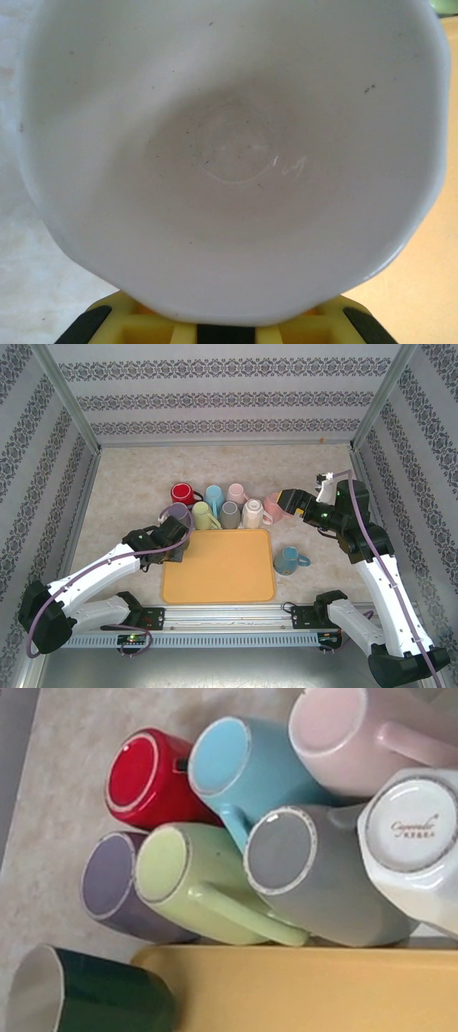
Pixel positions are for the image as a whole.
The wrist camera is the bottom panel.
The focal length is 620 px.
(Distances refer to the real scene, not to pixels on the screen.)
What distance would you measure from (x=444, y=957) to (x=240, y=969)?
15.9 centimetres

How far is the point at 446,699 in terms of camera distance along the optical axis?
424 millimetres

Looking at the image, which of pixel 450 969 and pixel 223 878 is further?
pixel 223 878

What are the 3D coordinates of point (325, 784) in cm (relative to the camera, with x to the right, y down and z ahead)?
(5.7, -4.5, 37.7)

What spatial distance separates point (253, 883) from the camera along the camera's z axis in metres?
0.360

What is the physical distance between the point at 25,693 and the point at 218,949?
2.091 ft

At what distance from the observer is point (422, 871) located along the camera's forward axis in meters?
0.281

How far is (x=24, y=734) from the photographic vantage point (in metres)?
0.935

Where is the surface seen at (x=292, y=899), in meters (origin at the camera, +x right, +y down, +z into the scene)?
(0.034, 0.021, 0.346)

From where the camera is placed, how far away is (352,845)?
34.7 centimetres

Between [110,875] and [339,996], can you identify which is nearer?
[339,996]

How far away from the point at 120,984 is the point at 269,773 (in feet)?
0.611

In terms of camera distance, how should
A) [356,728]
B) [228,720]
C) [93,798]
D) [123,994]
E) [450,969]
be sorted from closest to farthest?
[356,728] → [450,969] → [228,720] → [123,994] → [93,798]

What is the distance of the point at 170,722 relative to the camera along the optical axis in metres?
0.635

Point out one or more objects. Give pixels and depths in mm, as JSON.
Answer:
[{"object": "dark green mug", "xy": [96, 1007], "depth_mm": 423}]

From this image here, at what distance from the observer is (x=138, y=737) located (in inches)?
20.02

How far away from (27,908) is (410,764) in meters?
0.535

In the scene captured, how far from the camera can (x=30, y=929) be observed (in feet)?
2.374
